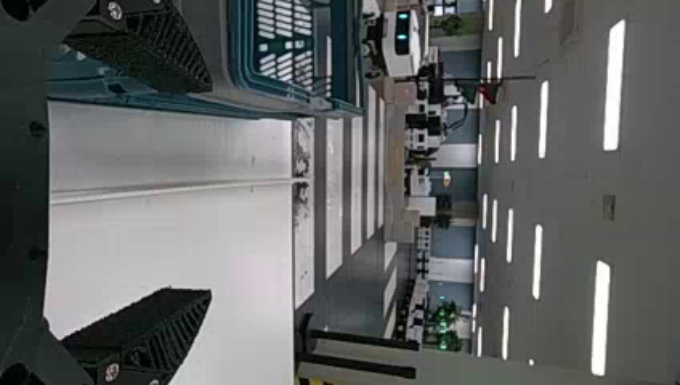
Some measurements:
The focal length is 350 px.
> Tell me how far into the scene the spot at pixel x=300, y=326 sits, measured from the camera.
Depth: 2.69 metres.
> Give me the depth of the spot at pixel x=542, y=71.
Roughly 5.88 metres from the viewpoint.
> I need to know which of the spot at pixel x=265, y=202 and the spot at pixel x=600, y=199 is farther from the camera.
The spot at pixel x=600, y=199 is further away.
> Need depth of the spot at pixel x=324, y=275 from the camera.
Depth: 3.24 metres.
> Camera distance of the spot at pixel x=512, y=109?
Estimated at 8.27 metres.
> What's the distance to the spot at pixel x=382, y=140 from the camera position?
Close to 6.16 metres.
